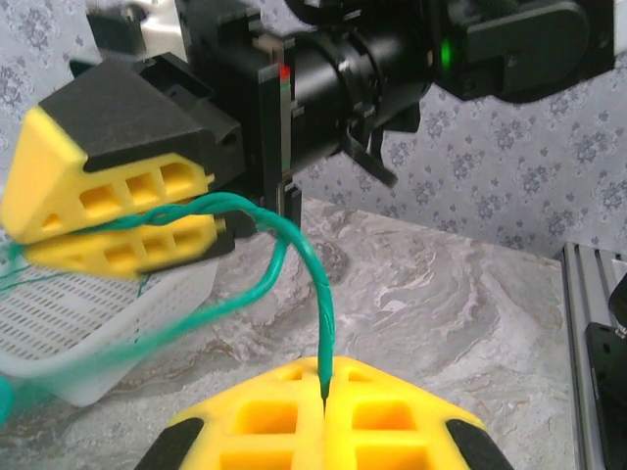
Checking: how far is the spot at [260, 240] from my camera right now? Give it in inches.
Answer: 24.4 in.
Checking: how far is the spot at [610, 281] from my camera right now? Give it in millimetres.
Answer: 558 mm.
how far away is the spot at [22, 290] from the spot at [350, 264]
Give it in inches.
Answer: 17.1 in.
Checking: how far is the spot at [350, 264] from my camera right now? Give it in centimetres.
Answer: 57.2 cm.
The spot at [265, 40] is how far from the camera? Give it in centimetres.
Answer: 12.5 cm.
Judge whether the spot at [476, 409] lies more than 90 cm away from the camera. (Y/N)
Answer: N.
